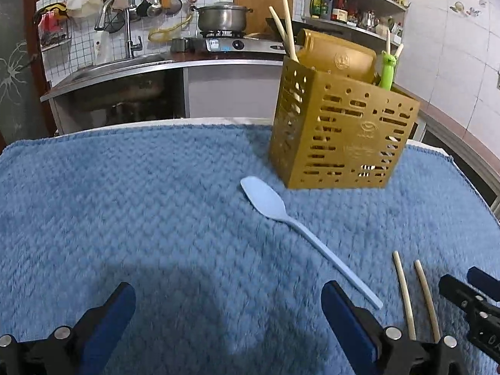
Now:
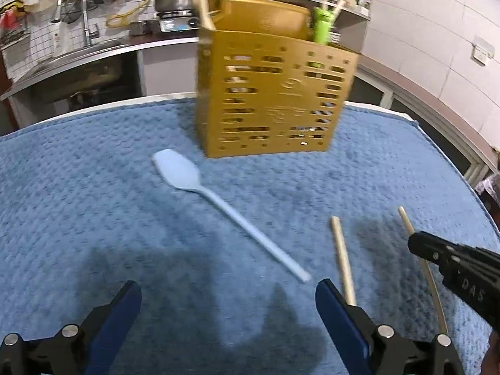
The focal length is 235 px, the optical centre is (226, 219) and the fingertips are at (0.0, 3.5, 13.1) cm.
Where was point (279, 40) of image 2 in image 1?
[364, 87]
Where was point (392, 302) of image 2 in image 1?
[437, 327]
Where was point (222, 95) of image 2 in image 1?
[311, 132]
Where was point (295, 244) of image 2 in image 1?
[369, 275]
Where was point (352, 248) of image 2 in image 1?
[411, 280]
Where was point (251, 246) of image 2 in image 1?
[337, 276]
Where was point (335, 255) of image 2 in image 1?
[399, 285]
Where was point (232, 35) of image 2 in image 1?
[329, 79]
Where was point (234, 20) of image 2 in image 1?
[314, 57]
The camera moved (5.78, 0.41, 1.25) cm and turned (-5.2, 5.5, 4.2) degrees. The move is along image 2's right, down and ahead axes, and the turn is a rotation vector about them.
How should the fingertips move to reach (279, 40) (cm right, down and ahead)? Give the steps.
Match in image 1: (364, 87)
Lens distortion: too large to triangulate
Depth ≈ 14.8 cm
Right of the camera ≈ 4.3 cm
Down from the camera ≈ -14.7 cm
From the fingertips = (right, down, depth) - fingertips = (4.3, -14.7, 14.8) - (0.0, 3.5, 13.1) = (4.3, -18.2, 1.7) cm
Would closing now pinch that exact spot? no
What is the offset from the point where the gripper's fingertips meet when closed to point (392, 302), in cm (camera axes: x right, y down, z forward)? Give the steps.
Match in image 1: (437, 327)
Lens distortion: too large to triangulate
Depth ≈ 14.7 cm
Right of the camera ≈ 13.4 cm
Down from the camera ≈ 6.7 cm
From the fingertips = (right, down, depth) - fingertips = (13.4, 6.7, 14.7) - (0.0, 3.5, 13.1) = (13.4, 3.2, 1.6) cm
Would closing now pinch that exact spot? no
